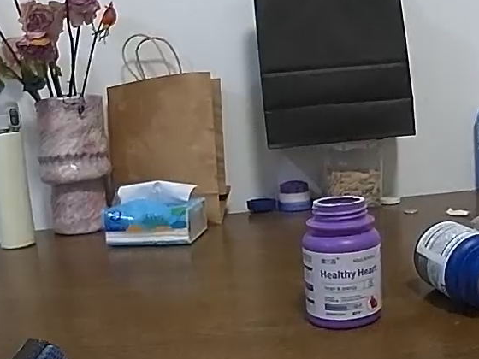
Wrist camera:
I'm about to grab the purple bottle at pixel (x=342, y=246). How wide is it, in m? 0.061 metres.
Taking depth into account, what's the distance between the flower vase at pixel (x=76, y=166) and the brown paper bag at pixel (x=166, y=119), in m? 0.178 metres.
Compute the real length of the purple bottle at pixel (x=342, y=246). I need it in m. 0.105 metres.
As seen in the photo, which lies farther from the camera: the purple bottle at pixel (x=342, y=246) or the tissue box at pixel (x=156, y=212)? The tissue box.
